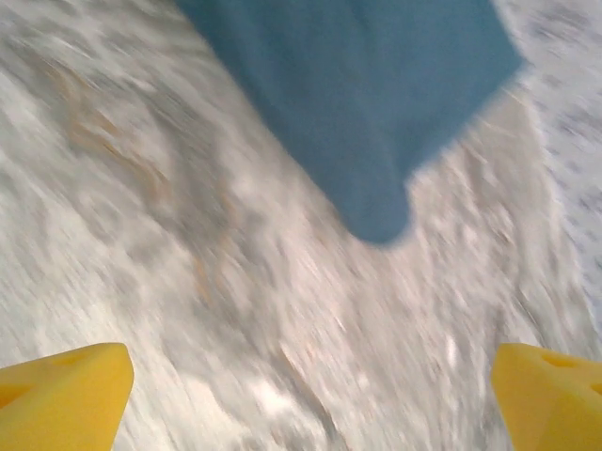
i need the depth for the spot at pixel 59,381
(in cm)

It's about 7.1cm away.

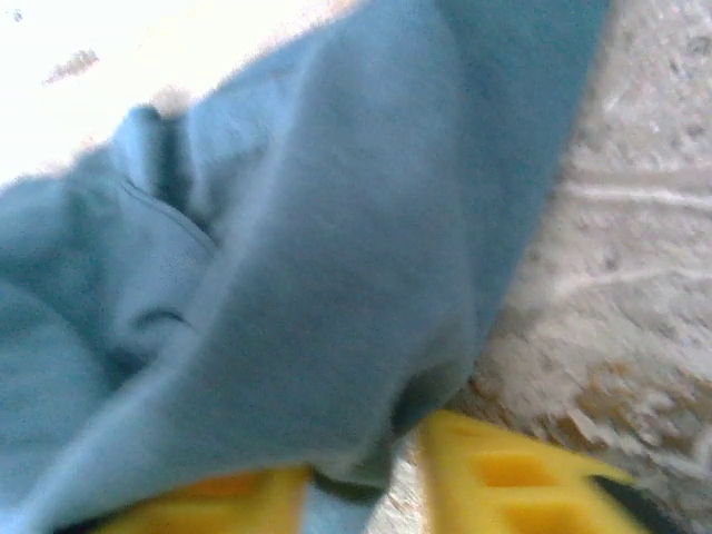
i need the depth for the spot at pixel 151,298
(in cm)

It's about 14.0cm away.

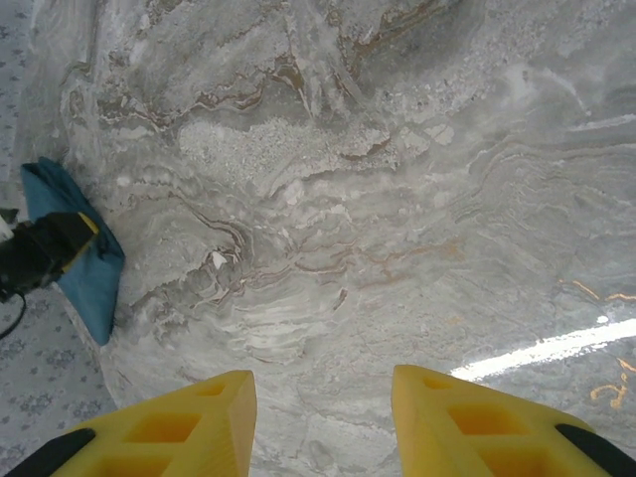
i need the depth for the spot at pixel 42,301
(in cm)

It's about 78.8cm away.

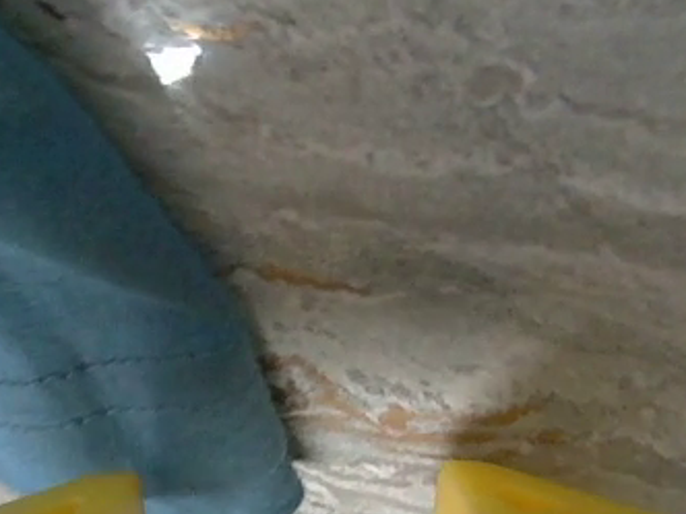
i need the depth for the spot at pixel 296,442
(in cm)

It's about 10.2cm away.

